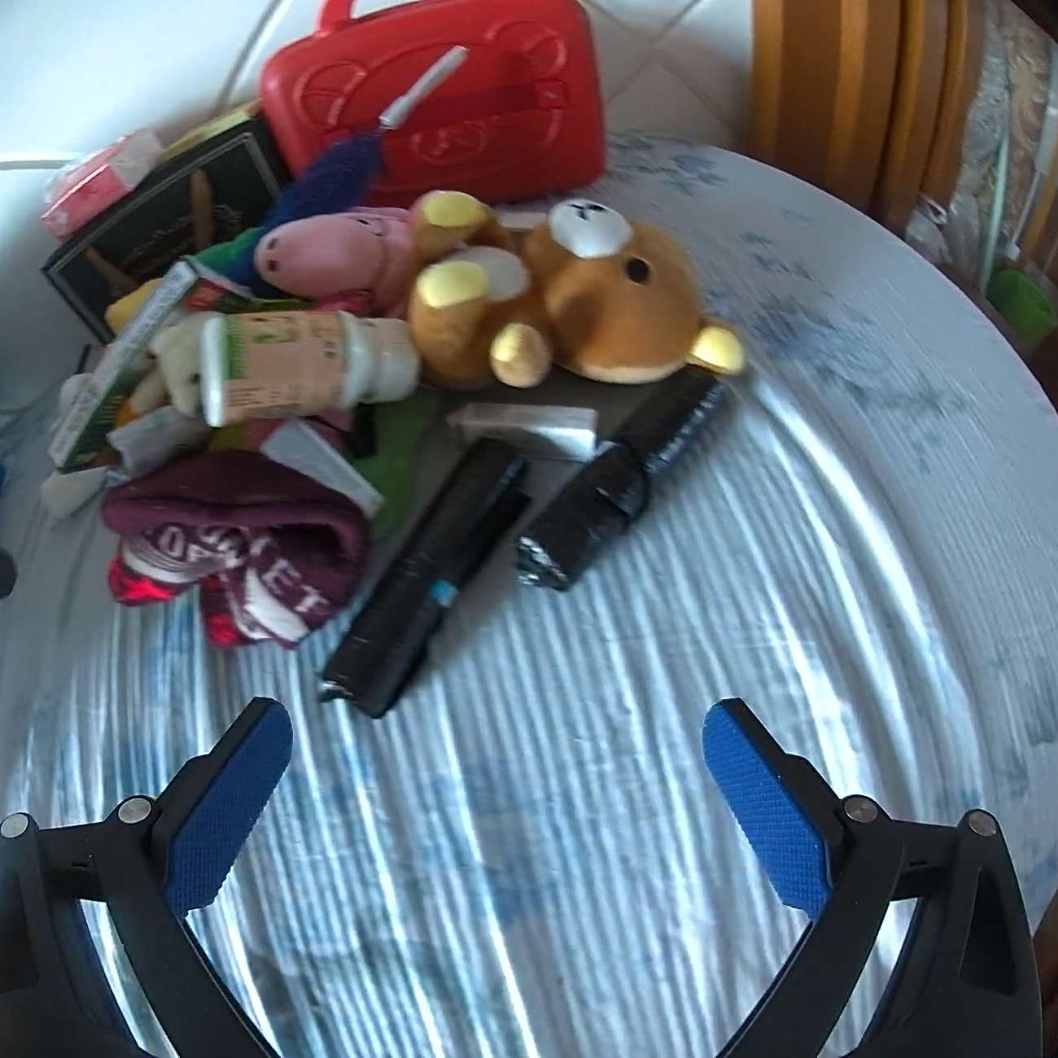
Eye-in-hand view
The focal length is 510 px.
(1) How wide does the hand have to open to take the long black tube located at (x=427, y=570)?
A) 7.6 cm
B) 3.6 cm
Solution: B
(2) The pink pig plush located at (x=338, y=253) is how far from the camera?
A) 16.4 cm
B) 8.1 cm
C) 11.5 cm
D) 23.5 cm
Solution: D
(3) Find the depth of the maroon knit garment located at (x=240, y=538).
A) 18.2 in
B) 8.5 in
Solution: B
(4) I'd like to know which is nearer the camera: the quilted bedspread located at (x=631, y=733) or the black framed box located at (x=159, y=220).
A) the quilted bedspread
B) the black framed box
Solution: A
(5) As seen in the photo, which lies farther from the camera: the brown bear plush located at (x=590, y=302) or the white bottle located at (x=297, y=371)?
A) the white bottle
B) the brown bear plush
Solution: B
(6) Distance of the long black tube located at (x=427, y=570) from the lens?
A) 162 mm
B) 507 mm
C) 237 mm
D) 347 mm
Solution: C
